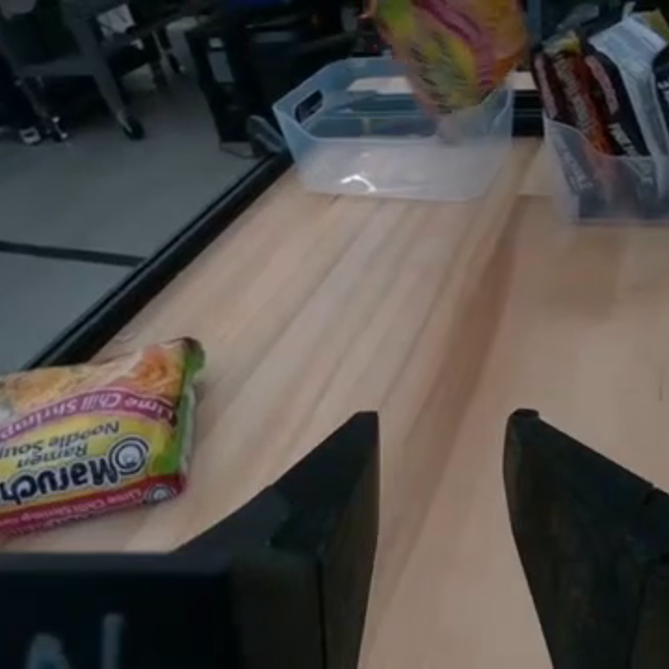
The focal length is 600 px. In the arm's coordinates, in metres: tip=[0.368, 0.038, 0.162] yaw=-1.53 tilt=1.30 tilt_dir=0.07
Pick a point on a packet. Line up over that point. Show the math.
Packet: at (77, 452)
Where the gripper would land: below the picture
Offset right in the picture ≈ -0.189 m
Offset up in the picture ≈ 0.135 m
Picture right, in the arm's axes = (cos(yaw), sin(yaw)) = (cos(-1.53), sin(-1.53)) = (0.041, -0.999)
Picture up, in the arm's axes = (-sin(yaw), cos(yaw)) = (0.999, 0.041)
Move = offset right × picture right + offset up × picture up = -0.189 × (0.041, -0.999) + 0.135 × (0.999, 0.041) = (0.127, 0.194) m
New position = tip + move = (0.368, 0.038) + (0.127, 0.194) = (0.495, 0.232) m
Distance to move = √(0.127² + 0.194²) = 0.232 m
Lined up to begin with (within 0.02 m)? 0.232 ≥ 0.02, so no
